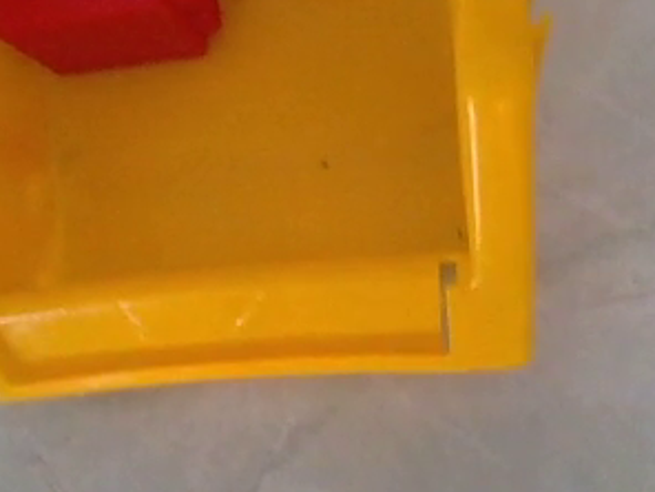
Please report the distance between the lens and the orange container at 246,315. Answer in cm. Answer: About 16.2 cm.
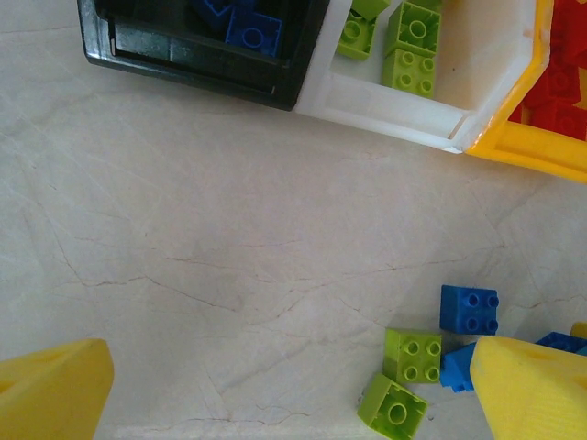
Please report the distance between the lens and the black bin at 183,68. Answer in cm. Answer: About 20.2 cm.
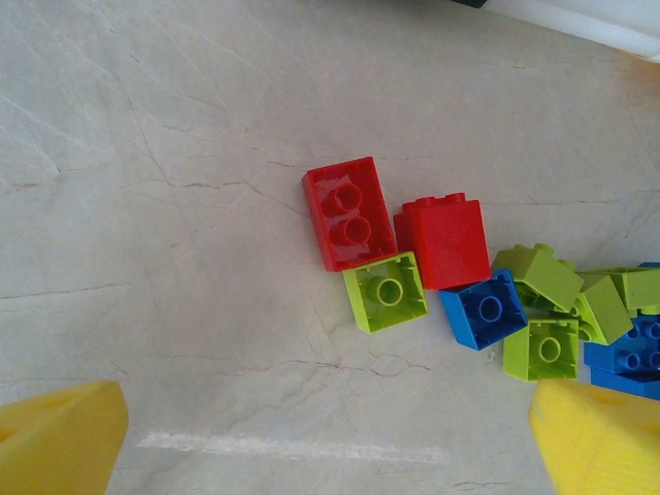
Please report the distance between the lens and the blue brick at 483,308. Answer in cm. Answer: About 20.7 cm.
